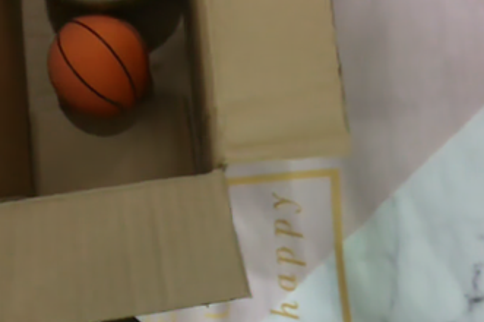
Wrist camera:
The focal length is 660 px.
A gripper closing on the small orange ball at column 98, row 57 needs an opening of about 2.2 inches.
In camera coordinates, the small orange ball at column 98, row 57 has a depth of 14.4 inches.
